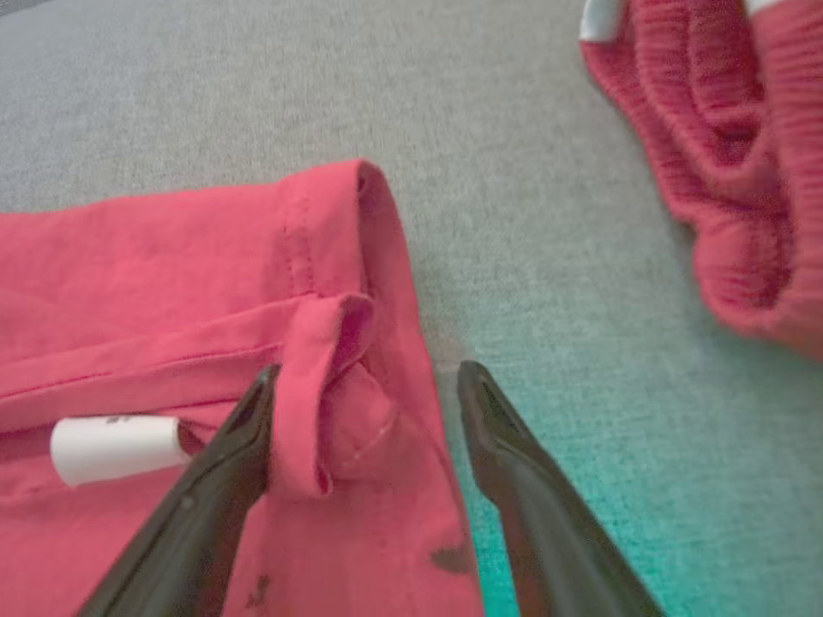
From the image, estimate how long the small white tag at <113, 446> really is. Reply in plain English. 2.8 centimetres, roughly.
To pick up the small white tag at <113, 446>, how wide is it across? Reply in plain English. My estimate is 1.4 centimetres.
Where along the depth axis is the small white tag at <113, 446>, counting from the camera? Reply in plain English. It's roughly 8.8 centimetres from the lens.
